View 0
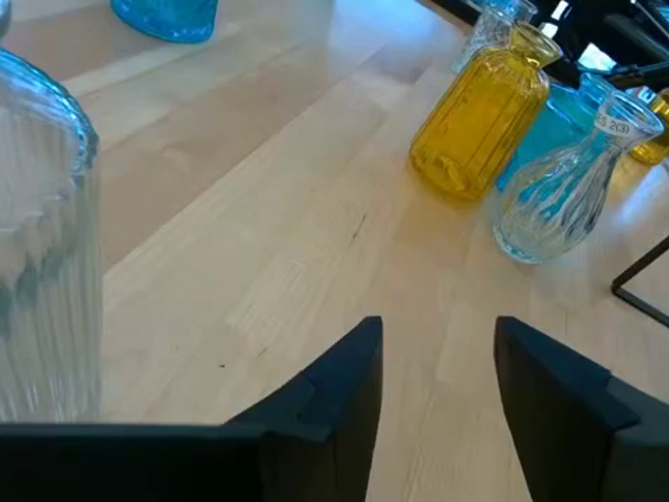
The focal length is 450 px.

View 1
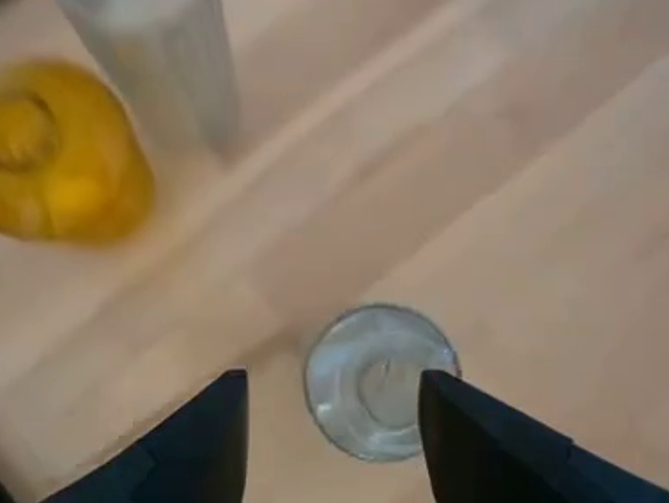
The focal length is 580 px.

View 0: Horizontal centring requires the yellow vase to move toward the left.
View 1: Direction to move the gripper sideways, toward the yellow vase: left.
